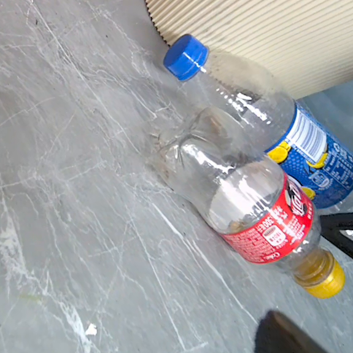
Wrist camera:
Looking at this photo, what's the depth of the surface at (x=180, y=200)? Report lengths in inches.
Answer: The surface at (x=180, y=200) sits about 12.9 in away.
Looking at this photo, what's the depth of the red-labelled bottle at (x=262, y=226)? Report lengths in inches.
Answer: The red-labelled bottle at (x=262, y=226) sits about 11.9 in away.
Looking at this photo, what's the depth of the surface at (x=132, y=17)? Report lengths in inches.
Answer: The surface at (x=132, y=17) sits about 13.4 in away.
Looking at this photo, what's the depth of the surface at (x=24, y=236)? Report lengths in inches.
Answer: The surface at (x=24, y=236) sits about 9.3 in away.
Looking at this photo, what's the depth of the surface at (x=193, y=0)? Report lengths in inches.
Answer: The surface at (x=193, y=0) sits about 12.8 in away.
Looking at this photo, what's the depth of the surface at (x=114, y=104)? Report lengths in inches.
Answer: The surface at (x=114, y=104) sits about 12.0 in away.
